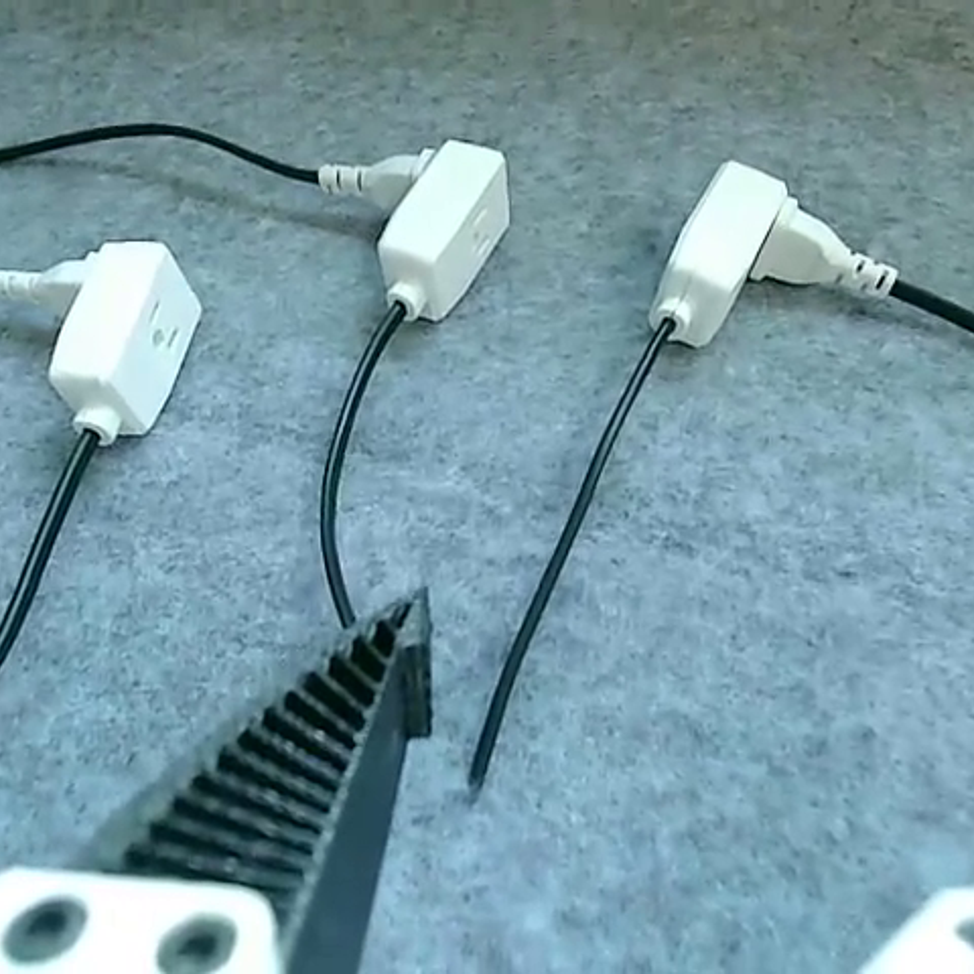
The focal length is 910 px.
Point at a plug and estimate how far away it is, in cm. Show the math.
Pixel: (132, 315)
Opposite edges: (65, 318), (182, 363)
Span in pixels = sqrt((182 - 65)**2 + (363 - 318)**2) = 125 px
Physical span ~ 3.3 cm
Depth = focal length * physical span / span in pixels = 910 * 3.3 / 125 = 24.0 cm
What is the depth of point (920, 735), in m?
0.198
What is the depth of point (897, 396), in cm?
24.9
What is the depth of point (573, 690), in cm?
20.6
